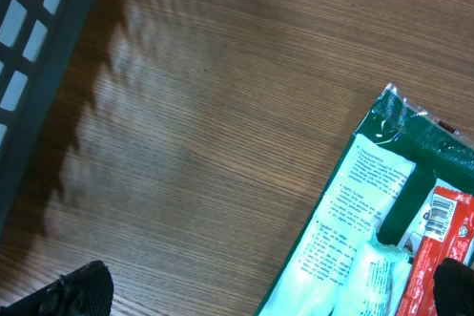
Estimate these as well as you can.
Operator: What distance along the pointing axis separates the jaws from the green packet? [centimetres] Digits only.
Robot: 15.5
Operator: The green packet: left or right of the hand?
Robot: right
